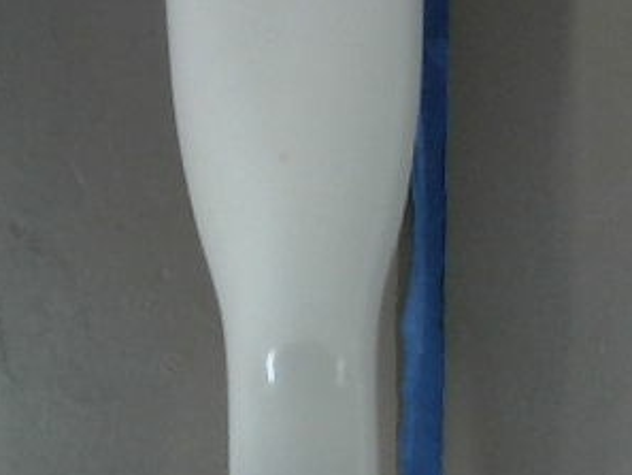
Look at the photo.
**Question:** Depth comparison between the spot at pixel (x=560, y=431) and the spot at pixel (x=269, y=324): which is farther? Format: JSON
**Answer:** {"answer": "spot at pixel (x=560, y=431)"}

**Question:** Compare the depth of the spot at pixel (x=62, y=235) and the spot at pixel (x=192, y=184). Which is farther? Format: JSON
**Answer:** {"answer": "spot at pixel (x=62, y=235)"}

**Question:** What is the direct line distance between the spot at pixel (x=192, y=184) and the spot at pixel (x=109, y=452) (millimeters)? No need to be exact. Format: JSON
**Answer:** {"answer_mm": 85}

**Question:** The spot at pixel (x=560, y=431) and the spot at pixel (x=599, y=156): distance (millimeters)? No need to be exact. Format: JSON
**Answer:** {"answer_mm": 59}

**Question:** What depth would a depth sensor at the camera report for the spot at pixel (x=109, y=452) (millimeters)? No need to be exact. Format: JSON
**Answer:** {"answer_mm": 213}

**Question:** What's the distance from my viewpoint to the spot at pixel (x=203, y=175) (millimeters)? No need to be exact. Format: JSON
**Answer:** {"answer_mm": 151}

